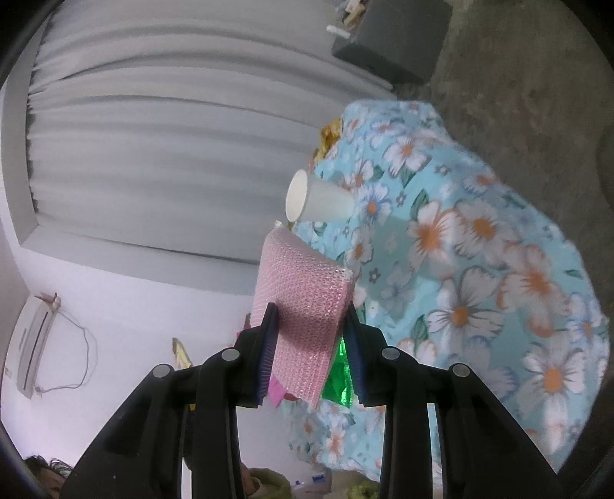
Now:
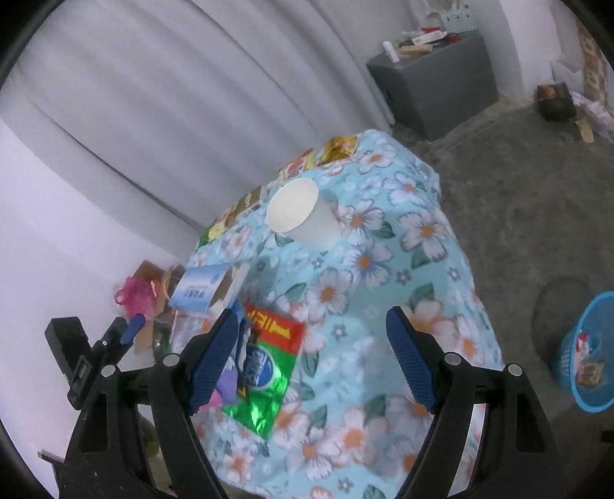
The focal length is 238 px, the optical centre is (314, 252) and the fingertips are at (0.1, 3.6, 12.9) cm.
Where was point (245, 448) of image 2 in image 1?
[338, 424]
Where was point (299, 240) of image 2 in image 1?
[329, 222]
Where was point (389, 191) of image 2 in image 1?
[370, 141]
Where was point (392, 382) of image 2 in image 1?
[423, 298]
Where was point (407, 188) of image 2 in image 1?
[382, 129]
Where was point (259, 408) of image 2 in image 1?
[338, 378]
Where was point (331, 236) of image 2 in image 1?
[348, 204]
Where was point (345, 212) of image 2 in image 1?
[350, 179]
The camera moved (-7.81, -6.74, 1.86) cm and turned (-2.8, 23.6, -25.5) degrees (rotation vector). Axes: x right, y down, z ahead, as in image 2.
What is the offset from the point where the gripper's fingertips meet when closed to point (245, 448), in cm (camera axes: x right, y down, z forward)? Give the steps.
In image 1: (338, 424)
Lens distortion: too large to triangulate
Depth by eye: about 22.3 cm
Right of the camera: about -9.1 cm
Down from the camera: about 25.7 cm
Offset = (right, down, depth) - fingertips = (-9.1, 25.7, 22.3) - (0.1, 3.6, 12.9) = (-9.2, 22.1, 9.4) cm
Is that point where the fingertips would close? no
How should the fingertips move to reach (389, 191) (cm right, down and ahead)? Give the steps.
In image 1: (370, 141)
Lens distortion: too large to triangulate
Depth by eye: about 28.4 cm
Right of the camera: about 9.5 cm
Down from the camera: about -7.8 cm
Offset = (right, down, depth) - fingertips = (9.5, -7.8, 28.4) - (0.1, 3.6, 12.9) = (9.4, -11.4, 15.5) cm
Is that point where the fingertips would close? no
